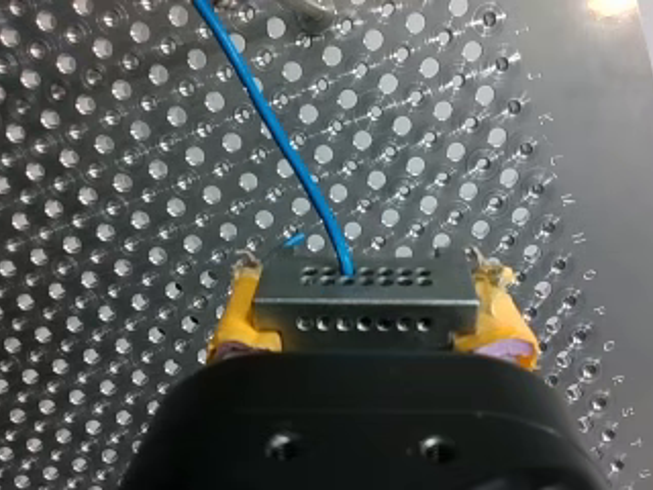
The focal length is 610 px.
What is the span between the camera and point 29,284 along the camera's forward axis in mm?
336

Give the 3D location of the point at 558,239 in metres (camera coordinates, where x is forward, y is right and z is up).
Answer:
(0.293, 0.113, 0.003)

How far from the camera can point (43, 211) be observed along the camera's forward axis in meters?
0.323

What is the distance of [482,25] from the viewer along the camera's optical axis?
0.271m

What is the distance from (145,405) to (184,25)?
20.2 cm

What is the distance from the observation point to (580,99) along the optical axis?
27.4 cm

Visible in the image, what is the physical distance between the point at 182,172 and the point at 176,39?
0.200 ft

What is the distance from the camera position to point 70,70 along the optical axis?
0.302 meters

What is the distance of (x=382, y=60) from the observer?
0.280m

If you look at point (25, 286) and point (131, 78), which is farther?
point (25, 286)

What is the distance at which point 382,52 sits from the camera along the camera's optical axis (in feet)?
0.914

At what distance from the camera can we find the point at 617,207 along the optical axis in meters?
0.285

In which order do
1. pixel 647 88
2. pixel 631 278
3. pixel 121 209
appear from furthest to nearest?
pixel 121 209, pixel 631 278, pixel 647 88

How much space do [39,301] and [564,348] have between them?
0.906 ft

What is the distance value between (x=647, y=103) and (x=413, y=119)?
0.347ft

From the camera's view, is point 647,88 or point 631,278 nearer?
point 647,88

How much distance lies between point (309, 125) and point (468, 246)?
97 millimetres

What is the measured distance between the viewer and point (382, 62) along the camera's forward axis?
0.280 m

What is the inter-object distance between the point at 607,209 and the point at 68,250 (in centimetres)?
27.0

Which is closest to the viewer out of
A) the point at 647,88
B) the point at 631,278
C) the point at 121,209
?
the point at 647,88

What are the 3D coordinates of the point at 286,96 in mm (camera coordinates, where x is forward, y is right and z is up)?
(290, -18, 69)

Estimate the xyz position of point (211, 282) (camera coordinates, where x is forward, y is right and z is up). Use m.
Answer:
(0.325, -0.060, -0.020)

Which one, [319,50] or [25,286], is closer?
[319,50]
